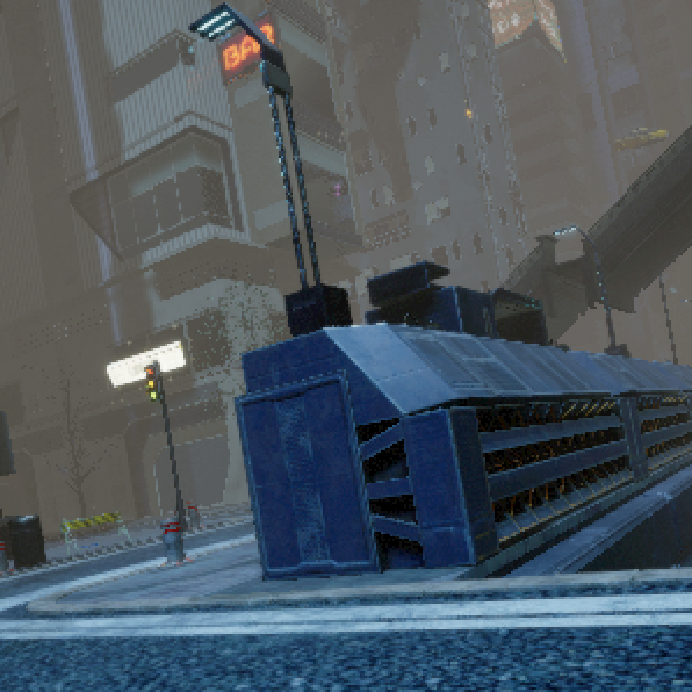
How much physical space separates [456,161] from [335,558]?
155 ft

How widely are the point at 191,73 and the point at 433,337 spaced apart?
32.7 meters

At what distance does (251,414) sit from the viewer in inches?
253

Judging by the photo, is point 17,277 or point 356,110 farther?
point 356,110

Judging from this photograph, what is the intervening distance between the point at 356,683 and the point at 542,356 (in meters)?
6.94

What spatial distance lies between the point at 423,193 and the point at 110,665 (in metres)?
49.6

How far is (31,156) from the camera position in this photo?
136ft

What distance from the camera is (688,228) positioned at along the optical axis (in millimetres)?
26078

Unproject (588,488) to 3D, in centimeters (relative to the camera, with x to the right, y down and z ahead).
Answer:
(268, 163, 820)

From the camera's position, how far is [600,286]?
2447 centimetres

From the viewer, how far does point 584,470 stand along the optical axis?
876 centimetres

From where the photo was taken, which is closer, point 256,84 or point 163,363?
point 163,363

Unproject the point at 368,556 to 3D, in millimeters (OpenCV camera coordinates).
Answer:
(166, 1693, 5728)

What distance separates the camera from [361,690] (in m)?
2.75

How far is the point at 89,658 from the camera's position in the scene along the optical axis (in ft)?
13.8

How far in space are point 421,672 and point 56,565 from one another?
470 inches

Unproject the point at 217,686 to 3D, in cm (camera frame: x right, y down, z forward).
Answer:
(-58, 154, 314)

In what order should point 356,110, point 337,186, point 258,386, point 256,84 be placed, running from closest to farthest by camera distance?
point 258,386
point 256,84
point 337,186
point 356,110

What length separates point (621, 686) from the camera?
2.38m

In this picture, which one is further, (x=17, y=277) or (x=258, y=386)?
(x=17, y=277)

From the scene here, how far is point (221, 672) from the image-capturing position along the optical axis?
338cm

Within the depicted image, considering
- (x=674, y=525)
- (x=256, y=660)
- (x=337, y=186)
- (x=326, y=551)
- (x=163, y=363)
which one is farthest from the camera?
(x=337, y=186)

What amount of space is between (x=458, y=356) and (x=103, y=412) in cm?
3421
